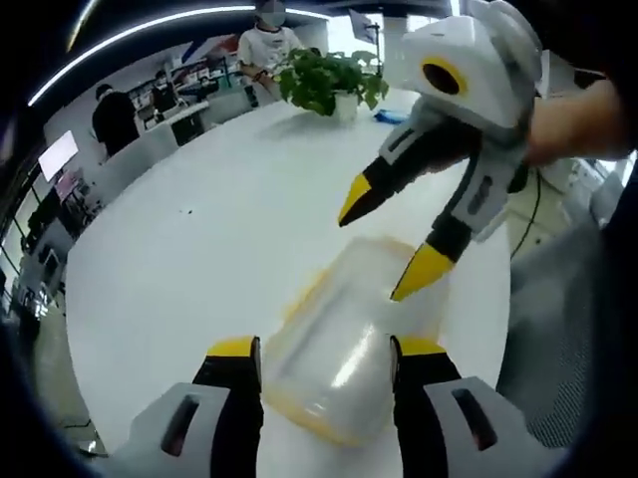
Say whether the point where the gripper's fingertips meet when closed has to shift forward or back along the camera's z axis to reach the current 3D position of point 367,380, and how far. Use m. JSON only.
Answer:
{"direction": "forward", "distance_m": 0.053}

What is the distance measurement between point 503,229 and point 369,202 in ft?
1.084

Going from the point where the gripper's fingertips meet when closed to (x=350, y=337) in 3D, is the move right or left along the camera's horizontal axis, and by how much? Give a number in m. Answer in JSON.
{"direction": "right", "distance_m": 0.029}

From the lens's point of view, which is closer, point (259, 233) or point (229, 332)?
point (229, 332)

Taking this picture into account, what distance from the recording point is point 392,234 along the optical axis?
1.008 ft

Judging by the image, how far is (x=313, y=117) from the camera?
0.754 meters

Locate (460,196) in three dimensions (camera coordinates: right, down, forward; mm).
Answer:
(83, -26, 109)

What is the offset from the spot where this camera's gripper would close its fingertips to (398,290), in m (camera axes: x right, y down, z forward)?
(0.052, -0.016, 0.010)

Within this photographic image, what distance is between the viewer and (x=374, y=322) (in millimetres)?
221

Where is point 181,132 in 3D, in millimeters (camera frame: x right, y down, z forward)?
(-2112, -1563, 2278)

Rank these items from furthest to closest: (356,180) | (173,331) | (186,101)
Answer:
(186,101)
(173,331)
(356,180)

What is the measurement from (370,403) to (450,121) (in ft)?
0.849

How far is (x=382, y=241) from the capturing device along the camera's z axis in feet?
0.982

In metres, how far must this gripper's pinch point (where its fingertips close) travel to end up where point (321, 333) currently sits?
0.107

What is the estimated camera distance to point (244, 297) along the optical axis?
25.1 centimetres

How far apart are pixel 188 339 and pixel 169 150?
0.937 metres

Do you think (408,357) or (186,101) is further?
(186,101)

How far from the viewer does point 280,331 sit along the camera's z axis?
0.220 m

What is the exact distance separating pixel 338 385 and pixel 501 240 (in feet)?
1.161

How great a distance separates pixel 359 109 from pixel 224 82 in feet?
12.038

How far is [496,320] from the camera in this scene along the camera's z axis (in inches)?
7.72

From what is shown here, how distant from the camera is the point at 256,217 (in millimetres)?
352

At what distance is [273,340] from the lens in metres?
0.213

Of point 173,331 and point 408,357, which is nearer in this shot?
point 408,357

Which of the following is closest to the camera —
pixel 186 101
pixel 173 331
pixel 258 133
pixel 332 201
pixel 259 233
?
pixel 173 331

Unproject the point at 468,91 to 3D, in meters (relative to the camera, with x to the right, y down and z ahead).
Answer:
(0.076, -0.079, 0.072)

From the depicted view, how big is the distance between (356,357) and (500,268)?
0.262 meters
